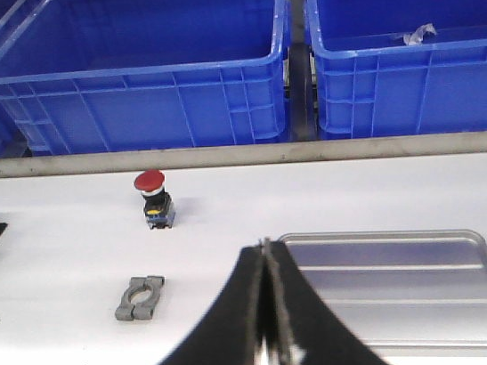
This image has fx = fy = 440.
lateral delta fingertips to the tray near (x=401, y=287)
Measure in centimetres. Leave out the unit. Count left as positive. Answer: -14.8
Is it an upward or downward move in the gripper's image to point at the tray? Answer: down
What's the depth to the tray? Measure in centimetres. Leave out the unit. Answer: 46.4
